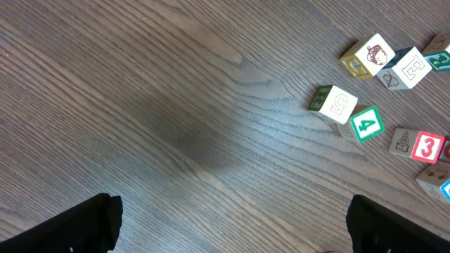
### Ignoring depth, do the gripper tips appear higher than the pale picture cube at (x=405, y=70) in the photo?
no

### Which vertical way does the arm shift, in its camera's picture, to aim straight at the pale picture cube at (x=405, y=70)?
up

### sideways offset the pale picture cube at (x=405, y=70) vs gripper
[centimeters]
18.0 right

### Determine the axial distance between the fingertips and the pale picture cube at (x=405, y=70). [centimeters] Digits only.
15.7

